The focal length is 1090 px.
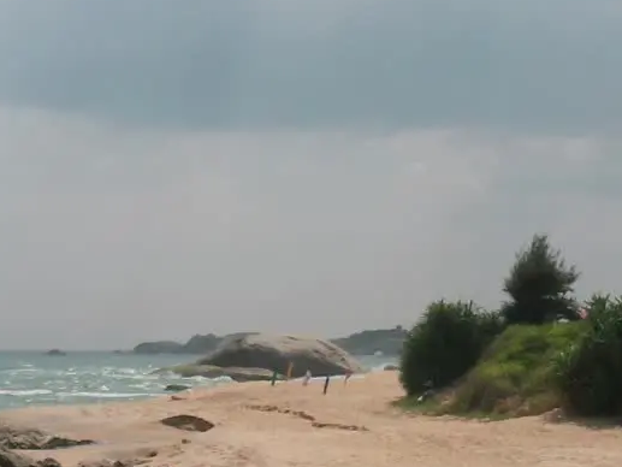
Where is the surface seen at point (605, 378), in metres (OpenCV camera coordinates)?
(6.90, 3.48, 27.19)

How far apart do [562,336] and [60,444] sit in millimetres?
15217

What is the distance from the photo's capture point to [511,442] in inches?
897

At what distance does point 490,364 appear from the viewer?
33.1 m

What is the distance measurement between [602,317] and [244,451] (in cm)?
1055

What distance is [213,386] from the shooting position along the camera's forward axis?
63951 millimetres

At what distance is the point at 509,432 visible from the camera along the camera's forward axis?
2503cm

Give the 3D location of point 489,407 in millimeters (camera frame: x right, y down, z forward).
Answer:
(4807, 4791, 30846)

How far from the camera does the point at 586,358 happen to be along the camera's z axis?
27.7 metres

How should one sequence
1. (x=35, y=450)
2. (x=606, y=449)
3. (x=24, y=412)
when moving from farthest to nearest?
(x=24, y=412) > (x=35, y=450) > (x=606, y=449)

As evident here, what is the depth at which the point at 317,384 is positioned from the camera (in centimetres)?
5260

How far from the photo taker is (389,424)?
2877 cm

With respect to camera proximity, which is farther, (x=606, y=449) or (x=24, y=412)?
(x=24, y=412)

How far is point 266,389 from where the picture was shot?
4363 centimetres

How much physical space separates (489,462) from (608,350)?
9.24 m

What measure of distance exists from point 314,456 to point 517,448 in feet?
12.5

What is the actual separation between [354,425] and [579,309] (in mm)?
16009

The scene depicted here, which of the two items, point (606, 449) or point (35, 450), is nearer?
point (606, 449)

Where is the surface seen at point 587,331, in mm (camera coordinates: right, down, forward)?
(6780, 2479, 28488)

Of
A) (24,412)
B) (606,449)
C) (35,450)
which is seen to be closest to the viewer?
(606,449)

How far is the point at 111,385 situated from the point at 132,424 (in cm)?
4052

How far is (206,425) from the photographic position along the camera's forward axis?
2950 cm
